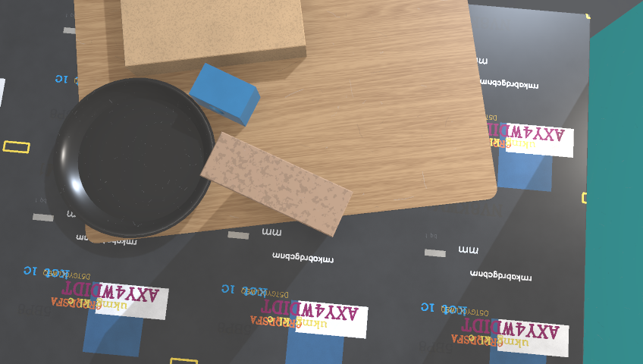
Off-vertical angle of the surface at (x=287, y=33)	90°
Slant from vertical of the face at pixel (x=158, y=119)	90°
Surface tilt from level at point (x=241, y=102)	1°
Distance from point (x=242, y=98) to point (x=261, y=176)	7.6 inches
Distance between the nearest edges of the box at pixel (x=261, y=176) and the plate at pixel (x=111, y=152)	1.4 inches
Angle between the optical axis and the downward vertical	6°
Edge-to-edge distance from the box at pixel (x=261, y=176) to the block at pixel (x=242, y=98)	2.1 inches
